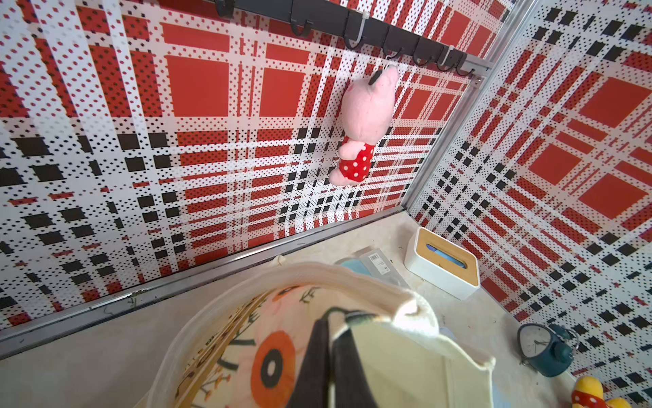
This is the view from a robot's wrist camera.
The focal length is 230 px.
Prompt: Give me the depth of pixel (378, 118).
Response: 37 centimeters

Prompt: I'd like the distance from the camera to pixel (66, 149).
Response: 26 centimeters

Prompt: hey which is further back, pixel (186, 48) or pixel (347, 252)
Response: pixel (347, 252)

Prompt: How far away does pixel (343, 187) sit from the point where this was shot?
Response: 65 centimeters

Prompt: Pixel (343, 187) and pixel (186, 48): distance?
Response: 46 centimeters

Prompt: Distance from camera to pixel (566, 152) minus distance to pixel (408, 41): what is it?
Response: 16 centimeters

